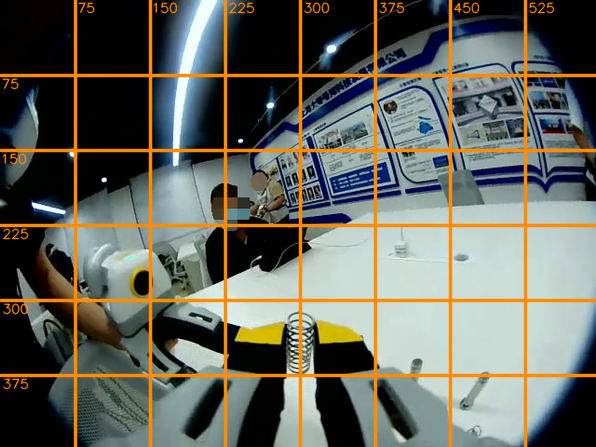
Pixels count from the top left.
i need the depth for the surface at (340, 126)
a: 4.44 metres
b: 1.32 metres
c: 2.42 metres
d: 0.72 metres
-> c
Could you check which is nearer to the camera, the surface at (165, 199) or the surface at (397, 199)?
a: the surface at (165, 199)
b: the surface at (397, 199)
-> b
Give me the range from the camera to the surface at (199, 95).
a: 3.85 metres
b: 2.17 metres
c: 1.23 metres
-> b
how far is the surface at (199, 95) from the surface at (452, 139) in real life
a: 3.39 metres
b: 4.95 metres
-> a
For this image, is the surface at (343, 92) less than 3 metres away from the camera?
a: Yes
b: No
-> a
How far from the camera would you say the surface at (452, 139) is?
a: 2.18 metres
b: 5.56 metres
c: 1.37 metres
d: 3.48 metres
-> c
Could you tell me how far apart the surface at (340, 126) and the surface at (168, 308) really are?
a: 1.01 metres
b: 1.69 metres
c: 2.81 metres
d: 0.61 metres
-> c
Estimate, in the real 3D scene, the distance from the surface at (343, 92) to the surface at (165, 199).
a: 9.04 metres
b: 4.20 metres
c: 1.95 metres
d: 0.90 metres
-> b
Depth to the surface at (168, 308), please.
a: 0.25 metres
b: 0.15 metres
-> b
